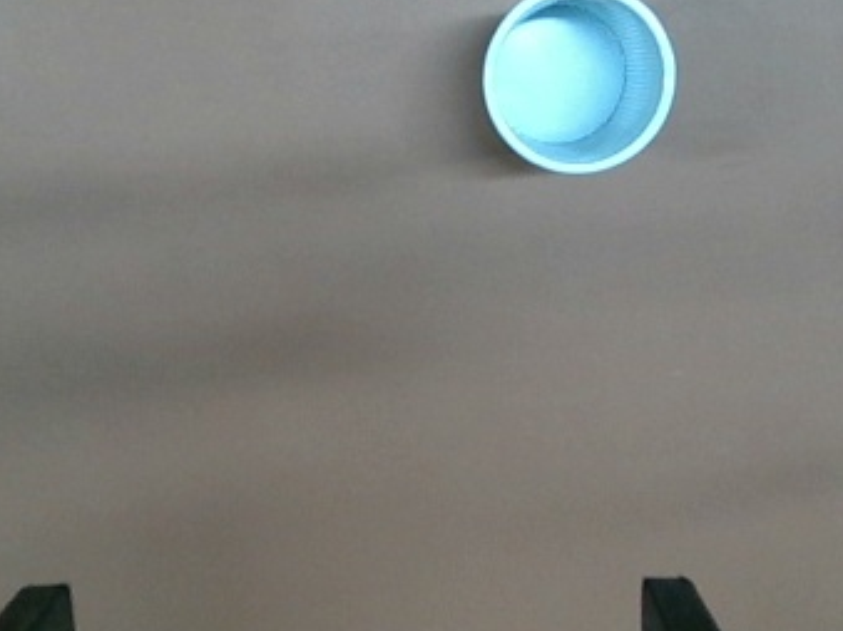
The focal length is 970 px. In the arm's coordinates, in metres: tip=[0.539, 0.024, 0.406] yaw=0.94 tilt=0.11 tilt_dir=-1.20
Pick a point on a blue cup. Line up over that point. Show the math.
Blue cup: pixel (580, 68)
Where the gripper would land: (437, 206)
Error right in the picture ~ 0.081 m
Error up in the picture ~ 0.079 m
Picture right, in the arm's axes = (cos(yaw), sin(yaw)) = (cos(0.94), sin(0.94)) = (0.590, 0.808)
Picture up, in the arm's axes = (-sin(yaw), cos(yaw)) = (-0.808, 0.590)
Move = error right * picture right + error up * picture up = 0.081 * (0.590, 0.808) + 0.079 * (-0.808, 0.590) = (-0.016, 0.112) m
New position = tip + move = (0.539, 0.024) + (-0.016, 0.112) = (0.523, 0.136) m
Length of the move = sqrt((-0.016)**2 + 0.112**2) = 0.113 m
Already lined up (within 0.02 m)? 0.113 >= 0.02, so no
